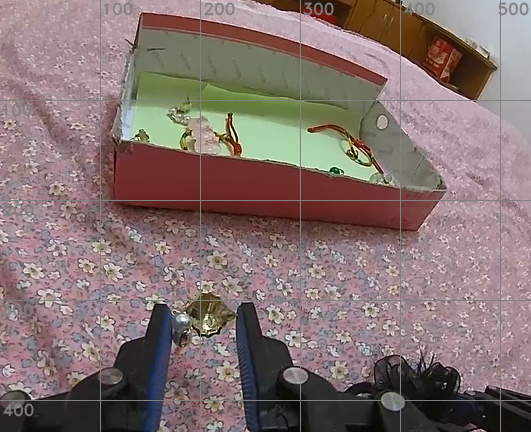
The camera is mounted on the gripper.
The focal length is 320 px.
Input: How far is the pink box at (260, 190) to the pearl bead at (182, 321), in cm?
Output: Approximately 10.3 cm
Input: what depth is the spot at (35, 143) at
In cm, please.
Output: Approximately 19.6 cm
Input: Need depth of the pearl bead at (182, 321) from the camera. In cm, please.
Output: Approximately 12.3 cm
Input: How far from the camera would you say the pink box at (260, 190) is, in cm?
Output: Approximately 20.2 cm
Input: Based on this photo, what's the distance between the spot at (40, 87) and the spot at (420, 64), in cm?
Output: Approximately 246.7 cm
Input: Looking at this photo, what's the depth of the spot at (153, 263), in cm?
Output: Approximately 17.5 cm
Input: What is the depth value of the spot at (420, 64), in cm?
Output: Approximately 201.6 cm
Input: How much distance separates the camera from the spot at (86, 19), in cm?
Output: Approximately 38.5 cm
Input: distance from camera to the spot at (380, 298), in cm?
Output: Approximately 21.6 cm
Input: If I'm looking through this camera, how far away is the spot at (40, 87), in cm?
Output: Approximately 24.9 cm
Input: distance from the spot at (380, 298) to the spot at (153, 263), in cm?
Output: Approximately 15.6 cm
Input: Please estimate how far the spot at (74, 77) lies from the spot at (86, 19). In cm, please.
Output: Approximately 21.2 cm
